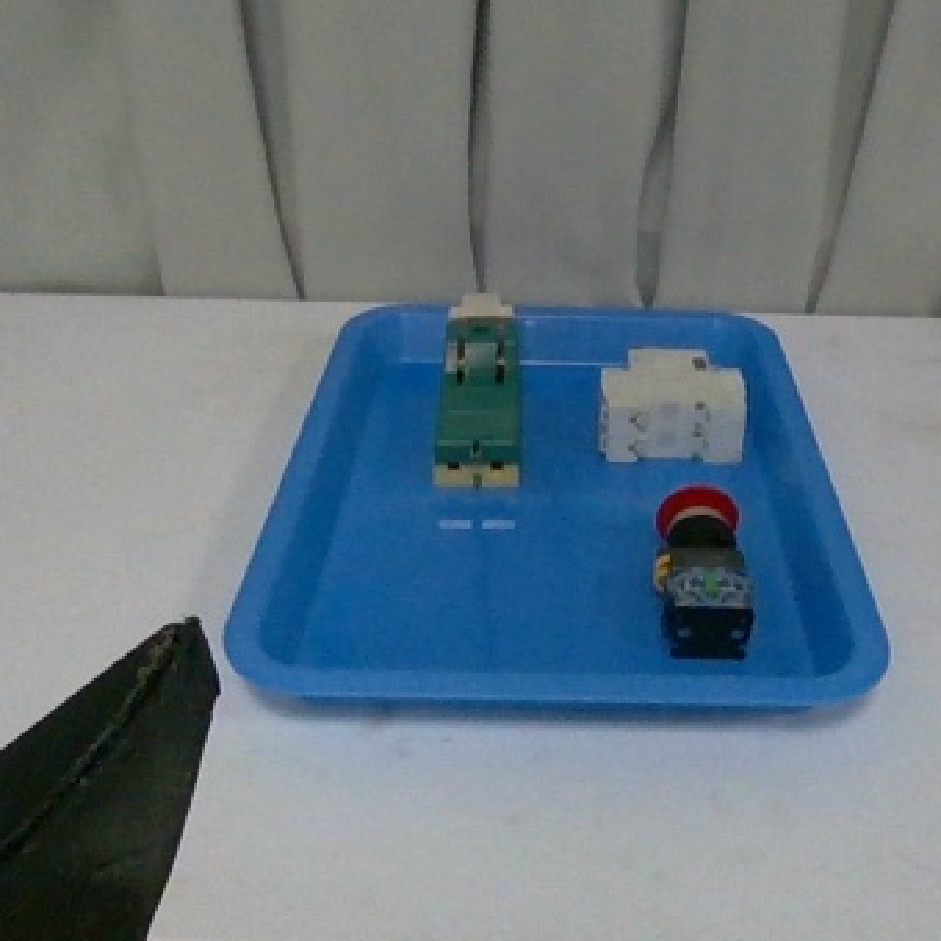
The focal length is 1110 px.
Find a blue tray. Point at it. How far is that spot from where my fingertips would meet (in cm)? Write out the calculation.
Where the fingertips would meet: at (640, 634), depth ~ 10.2 cm
Blue tray: at (394, 590), depth ~ 50.7 cm
Forward = object depth - fingertip depth = 50.7 - 10.2 = 40.5 cm
Right of the fingertips ~ -7.7 cm
Down from the fingertips ~ 6.6 cm
Total distance = sqrt(forward**2 + right**2 + down**2) = sqrt(40.5**2 + (-7.7)**2 + 6.6**2) = 41.8 cm
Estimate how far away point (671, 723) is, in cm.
44.2
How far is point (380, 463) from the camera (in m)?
0.594
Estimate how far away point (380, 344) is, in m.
0.672
